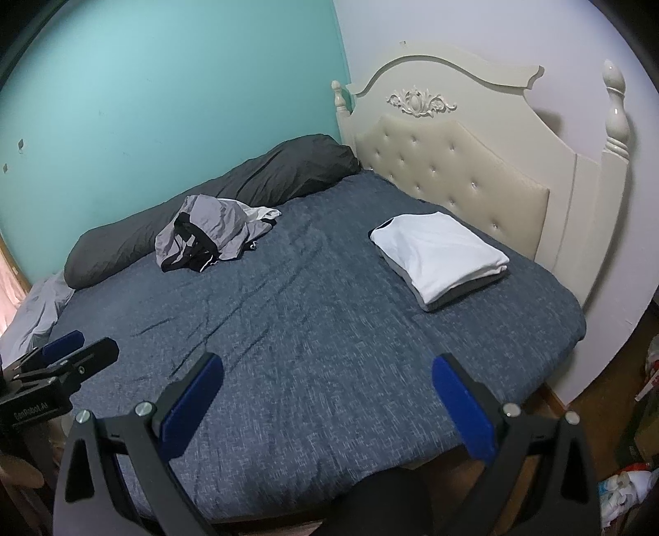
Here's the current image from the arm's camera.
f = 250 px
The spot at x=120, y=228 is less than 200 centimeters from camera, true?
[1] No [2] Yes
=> 2
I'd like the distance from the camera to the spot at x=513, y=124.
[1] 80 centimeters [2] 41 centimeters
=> 2
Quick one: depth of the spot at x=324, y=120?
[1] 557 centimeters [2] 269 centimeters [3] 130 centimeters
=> 3
